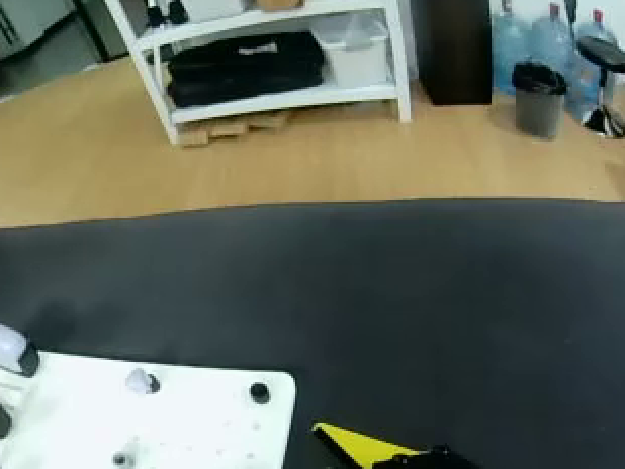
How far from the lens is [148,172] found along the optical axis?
6.307 ft

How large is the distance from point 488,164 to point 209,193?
46.21 inches

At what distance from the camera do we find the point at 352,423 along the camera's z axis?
0.827 ft

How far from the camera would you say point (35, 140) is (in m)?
2.54

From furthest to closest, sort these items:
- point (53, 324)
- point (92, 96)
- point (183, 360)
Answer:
point (92, 96)
point (53, 324)
point (183, 360)

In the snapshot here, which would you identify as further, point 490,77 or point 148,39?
point 490,77

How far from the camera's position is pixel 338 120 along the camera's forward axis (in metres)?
2.01

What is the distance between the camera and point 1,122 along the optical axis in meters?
3.10

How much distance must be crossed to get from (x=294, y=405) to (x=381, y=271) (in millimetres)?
127

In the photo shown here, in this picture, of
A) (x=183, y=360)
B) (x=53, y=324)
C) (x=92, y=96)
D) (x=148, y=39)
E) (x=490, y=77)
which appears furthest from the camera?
(x=92, y=96)

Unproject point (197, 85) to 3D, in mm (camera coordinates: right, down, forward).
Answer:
(-506, -718, 1911)

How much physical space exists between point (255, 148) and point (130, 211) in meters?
0.63

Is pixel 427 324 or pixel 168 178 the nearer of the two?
pixel 427 324

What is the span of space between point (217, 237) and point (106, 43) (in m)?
3.90

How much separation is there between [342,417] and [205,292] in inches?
6.21

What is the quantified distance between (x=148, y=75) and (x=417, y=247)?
1.86 meters

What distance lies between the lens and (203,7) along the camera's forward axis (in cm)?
156.5

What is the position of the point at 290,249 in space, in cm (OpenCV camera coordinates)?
(-1.9, 1.3, 36.6)

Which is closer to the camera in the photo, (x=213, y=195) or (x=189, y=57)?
(x=213, y=195)

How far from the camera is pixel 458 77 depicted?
6.220ft

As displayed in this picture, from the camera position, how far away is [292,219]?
39.5 cm

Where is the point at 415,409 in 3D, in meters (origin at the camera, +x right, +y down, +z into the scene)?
(0.072, 0.106, 0.254)

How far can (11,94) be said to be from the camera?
12.006 ft
